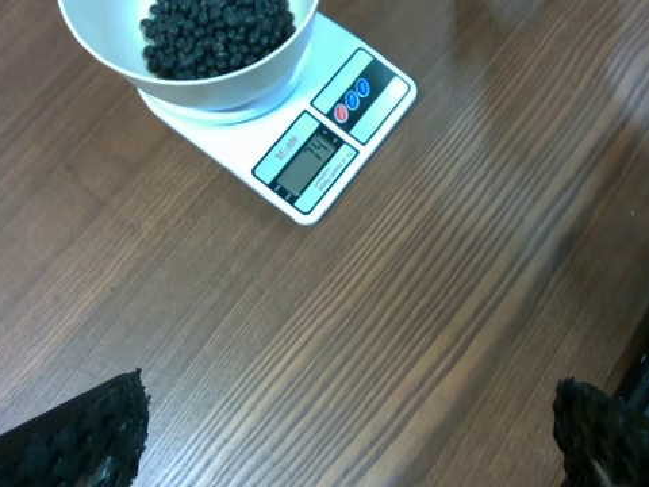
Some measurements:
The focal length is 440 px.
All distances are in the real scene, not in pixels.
How far does pixel (2, 245) sit from pixel (352, 237)?
~26.9 cm
If you measured straight from pixel (390, 187) to pixel (54, 107) with a ruler, what would you get?
~28.4 cm
Along the viewing direction, how far away is pixel (164, 19)?
~34.1 cm
how far away is pixel (2, 245) from the camera in this shot
~35.7 cm
depth from camera for pixel (131, 102)
~37.6 cm
